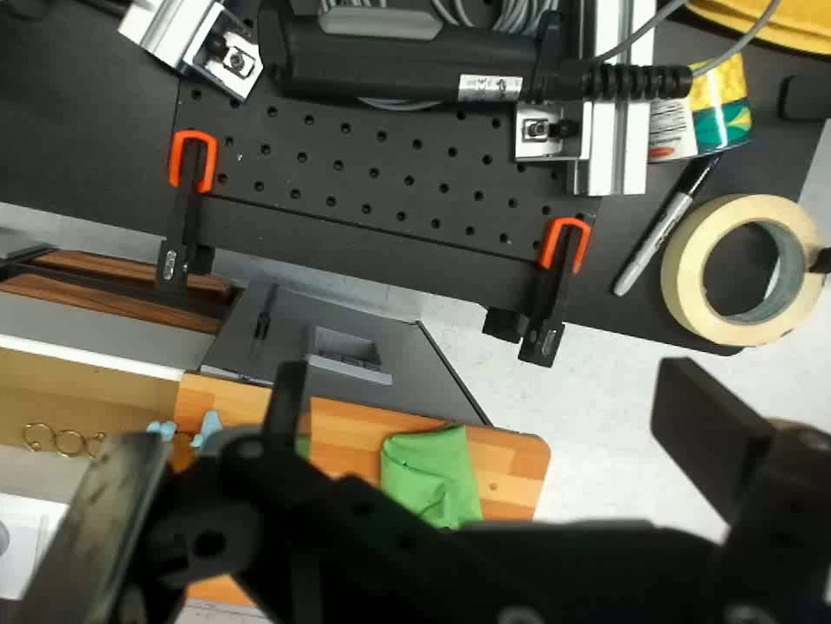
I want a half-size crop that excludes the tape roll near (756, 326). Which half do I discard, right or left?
right
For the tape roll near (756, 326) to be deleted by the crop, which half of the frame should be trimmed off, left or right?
right
